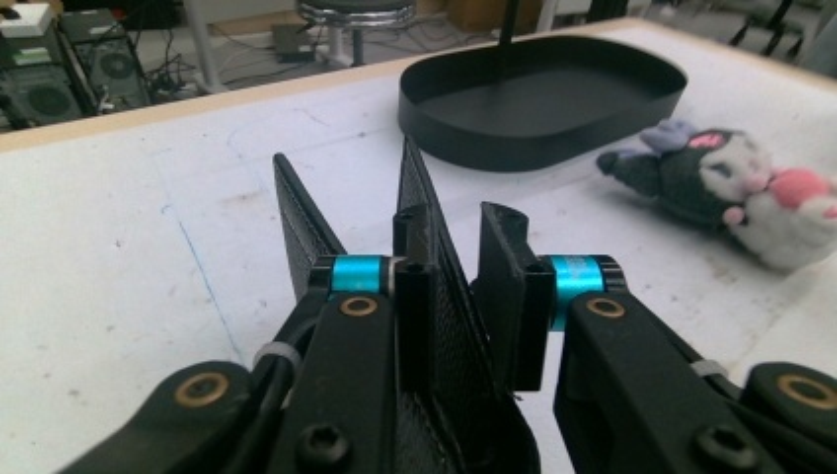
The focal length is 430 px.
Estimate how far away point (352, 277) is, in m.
0.088
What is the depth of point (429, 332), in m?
0.085
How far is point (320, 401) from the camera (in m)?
0.055
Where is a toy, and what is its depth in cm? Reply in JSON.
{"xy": [707, 172], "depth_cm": 25.3}
